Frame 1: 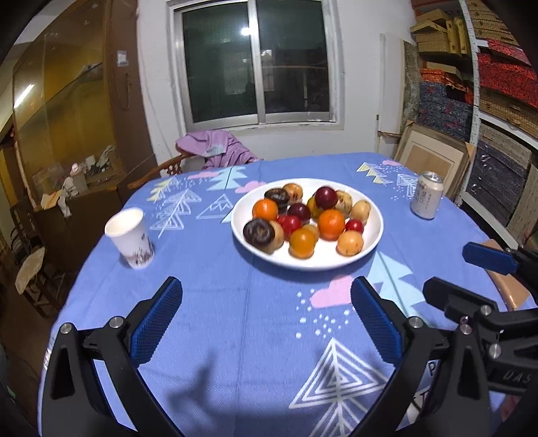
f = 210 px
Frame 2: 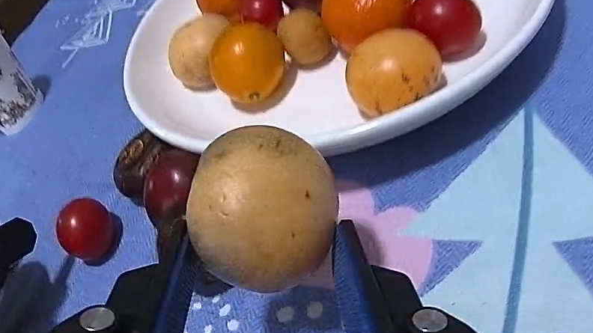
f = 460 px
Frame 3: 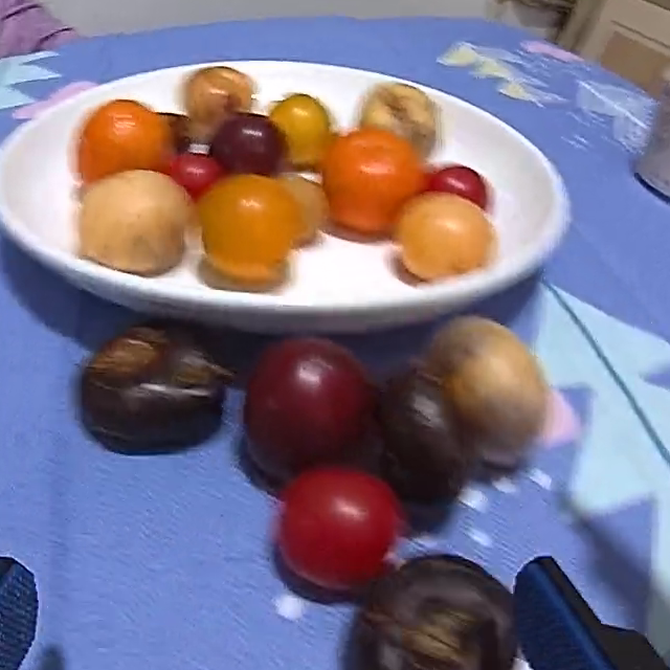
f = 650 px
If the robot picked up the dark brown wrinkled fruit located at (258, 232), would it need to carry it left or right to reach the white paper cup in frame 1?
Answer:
left
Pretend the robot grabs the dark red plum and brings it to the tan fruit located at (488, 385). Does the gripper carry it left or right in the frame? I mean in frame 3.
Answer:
right
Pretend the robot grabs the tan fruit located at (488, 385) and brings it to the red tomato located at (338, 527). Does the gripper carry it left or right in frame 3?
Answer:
left
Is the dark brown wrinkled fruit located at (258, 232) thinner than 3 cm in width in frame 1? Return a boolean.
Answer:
false
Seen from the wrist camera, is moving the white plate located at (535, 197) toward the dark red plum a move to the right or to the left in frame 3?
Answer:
left
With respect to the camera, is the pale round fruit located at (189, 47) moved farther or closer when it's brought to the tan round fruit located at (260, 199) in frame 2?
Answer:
closer
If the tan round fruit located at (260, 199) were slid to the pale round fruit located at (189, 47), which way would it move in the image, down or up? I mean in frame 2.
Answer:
up
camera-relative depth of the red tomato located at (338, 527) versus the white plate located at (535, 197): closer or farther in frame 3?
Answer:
closer
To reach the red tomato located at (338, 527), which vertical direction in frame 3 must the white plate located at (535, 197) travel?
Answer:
down
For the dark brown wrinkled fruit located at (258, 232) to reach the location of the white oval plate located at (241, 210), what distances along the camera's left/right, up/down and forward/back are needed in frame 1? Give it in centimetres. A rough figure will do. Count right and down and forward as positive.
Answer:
[-3, -4, 9]
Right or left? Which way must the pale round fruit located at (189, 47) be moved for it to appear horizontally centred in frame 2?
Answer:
right
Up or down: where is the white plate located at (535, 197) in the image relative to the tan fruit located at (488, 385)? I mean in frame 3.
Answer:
up
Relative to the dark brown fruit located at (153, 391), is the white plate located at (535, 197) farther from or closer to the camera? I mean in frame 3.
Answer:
farther
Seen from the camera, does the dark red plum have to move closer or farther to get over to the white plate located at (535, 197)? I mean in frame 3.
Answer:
farther
